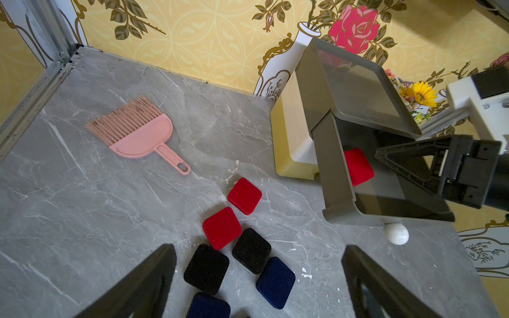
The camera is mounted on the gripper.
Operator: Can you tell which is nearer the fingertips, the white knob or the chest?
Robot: The white knob
